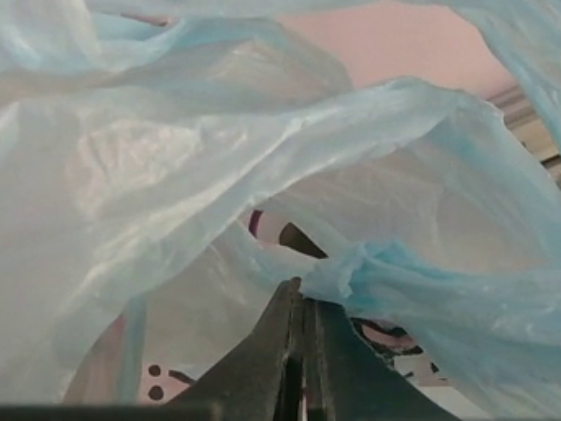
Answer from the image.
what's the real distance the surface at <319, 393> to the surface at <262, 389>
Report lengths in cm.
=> 0.8
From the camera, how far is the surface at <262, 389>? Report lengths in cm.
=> 8.5
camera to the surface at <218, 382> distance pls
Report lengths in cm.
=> 8.8
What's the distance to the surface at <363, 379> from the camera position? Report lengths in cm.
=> 8.8
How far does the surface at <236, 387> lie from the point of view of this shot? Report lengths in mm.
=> 85
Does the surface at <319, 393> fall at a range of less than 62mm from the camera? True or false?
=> False.
